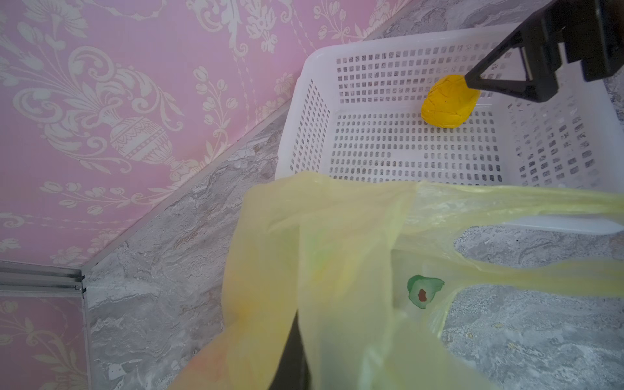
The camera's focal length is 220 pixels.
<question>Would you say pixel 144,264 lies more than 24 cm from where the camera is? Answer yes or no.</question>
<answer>yes</answer>
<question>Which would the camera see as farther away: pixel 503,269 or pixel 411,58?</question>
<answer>pixel 411,58</answer>
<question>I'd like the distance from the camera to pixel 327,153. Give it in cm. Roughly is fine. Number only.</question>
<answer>40</answer>
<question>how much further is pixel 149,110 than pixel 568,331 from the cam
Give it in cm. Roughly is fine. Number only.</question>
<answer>12</answer>
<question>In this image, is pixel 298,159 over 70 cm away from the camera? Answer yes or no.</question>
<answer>no</answer>
